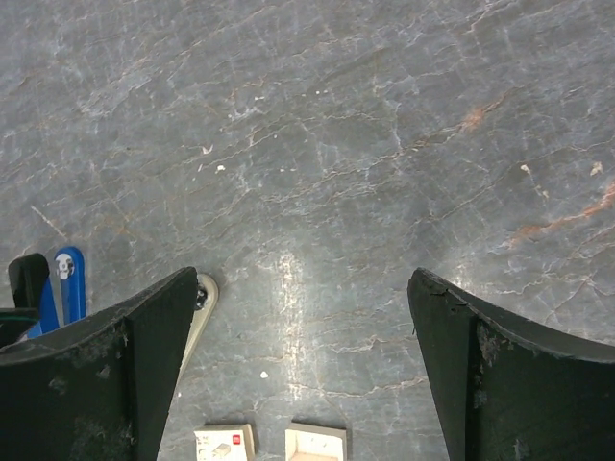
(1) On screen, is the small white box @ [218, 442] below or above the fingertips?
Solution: Below.
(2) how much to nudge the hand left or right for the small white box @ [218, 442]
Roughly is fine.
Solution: 8 centimetres left.
